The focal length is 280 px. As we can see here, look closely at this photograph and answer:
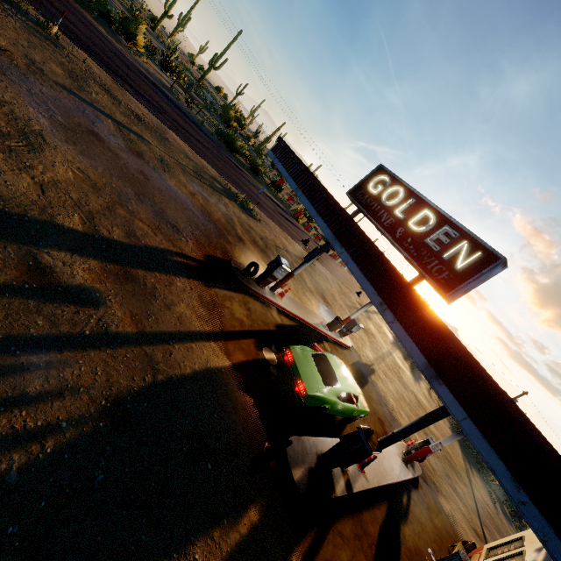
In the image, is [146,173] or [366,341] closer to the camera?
[146,173]

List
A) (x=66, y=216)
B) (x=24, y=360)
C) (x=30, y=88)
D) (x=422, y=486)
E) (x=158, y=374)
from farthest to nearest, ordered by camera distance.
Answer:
(x=422, y=486)
(x=30, y=88)
(x=66, y=216)
(x=158, y=374)
(x=24, y=360)

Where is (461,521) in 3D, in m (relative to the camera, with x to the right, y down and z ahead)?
(9.28, 12.34, 14.38)

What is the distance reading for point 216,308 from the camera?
8.89 m

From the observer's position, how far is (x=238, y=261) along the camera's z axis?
40.2ft

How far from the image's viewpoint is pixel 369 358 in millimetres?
21219

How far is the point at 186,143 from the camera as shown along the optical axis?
690 inches

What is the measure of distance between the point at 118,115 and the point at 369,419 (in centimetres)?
1787

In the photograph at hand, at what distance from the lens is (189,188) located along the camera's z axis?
13508mm

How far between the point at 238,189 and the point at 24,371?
1873 centimetres

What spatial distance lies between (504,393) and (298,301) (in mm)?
11765

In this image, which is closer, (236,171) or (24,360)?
(24,360)

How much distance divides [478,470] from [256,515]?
3218 cm

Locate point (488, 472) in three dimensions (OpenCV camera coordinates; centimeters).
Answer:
(2201, 2034, 2966)

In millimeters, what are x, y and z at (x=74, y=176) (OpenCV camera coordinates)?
(-5456, -2746, 7414)

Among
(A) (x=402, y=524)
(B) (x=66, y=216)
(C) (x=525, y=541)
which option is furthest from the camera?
(C) (x=525, y=541)

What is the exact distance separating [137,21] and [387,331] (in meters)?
46.8

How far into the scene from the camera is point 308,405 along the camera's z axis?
852 cm

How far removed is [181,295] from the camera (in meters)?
7.77

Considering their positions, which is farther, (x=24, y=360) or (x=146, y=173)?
(x=146, y=173)

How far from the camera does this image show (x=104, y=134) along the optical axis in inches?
402

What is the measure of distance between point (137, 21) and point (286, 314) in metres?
37.9

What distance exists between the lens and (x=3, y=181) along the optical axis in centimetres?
556
